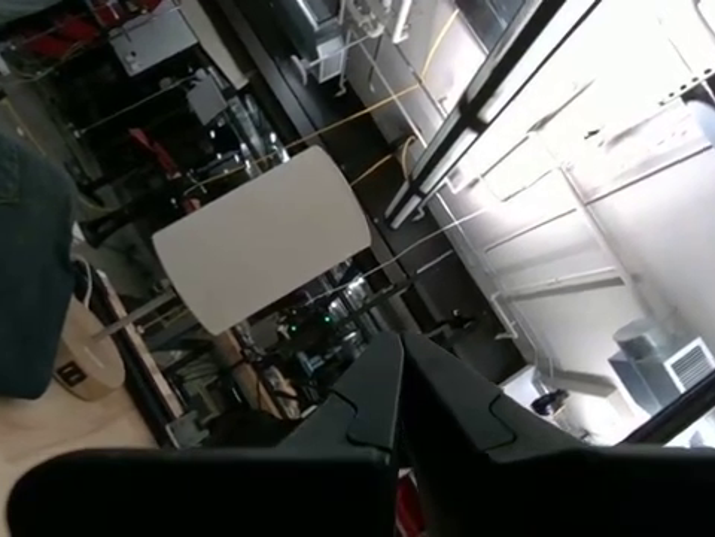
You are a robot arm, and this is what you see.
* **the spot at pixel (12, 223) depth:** 42.0 cm
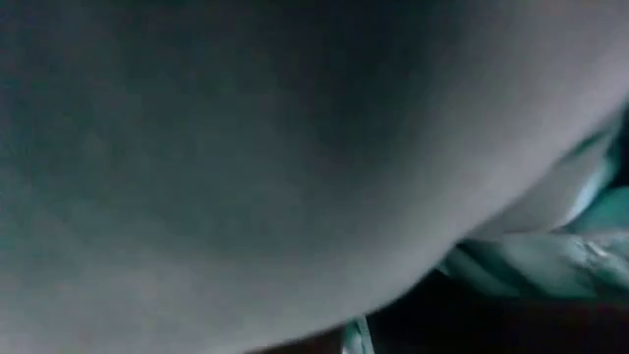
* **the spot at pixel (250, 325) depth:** 2.9 cm
